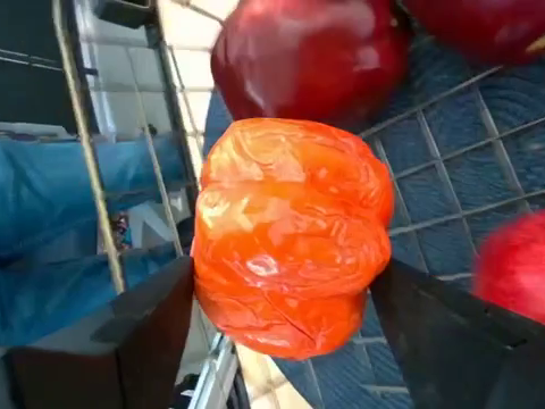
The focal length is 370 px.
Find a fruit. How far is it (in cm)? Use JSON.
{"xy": [291, 248], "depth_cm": 8.6}
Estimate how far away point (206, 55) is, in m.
0.296
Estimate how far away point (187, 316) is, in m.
0.094
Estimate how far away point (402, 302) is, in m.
0.086
